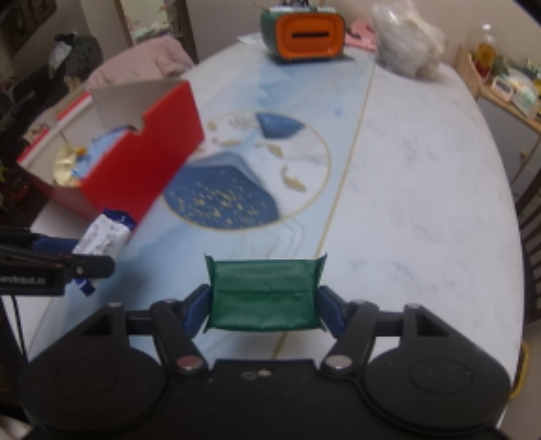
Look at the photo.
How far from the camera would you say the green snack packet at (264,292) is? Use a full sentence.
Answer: Looking through the camera, the green snack packet at (264,292) is about 13.7 cm away.
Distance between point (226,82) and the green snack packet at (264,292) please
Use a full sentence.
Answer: In the real scene, point (226,82) and the green snack packet at (264,292) are separated by 51.5 cm, point to point.
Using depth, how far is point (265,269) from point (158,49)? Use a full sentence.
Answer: A straight line from point (265,269) to point (158,49) would be 117.1 cm long.
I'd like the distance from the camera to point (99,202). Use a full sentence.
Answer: Point (99,202) is at a depth of 22.1 cm.
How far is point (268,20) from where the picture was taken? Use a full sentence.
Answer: Point (268,20) sits 44.4 cm from the camera.
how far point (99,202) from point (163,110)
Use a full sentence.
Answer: The distance from point (99,202) to point (163,110) is 13.6 cm.
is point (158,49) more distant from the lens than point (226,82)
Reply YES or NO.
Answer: YES
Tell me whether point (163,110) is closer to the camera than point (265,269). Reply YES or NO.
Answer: NO
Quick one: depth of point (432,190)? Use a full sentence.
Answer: Point (432,190) has a depth from the camera of 28.6 cm.
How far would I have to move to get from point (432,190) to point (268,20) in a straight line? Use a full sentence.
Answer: The distance separating point (432,190) and point (268,20) is roughly 51.8 cm.
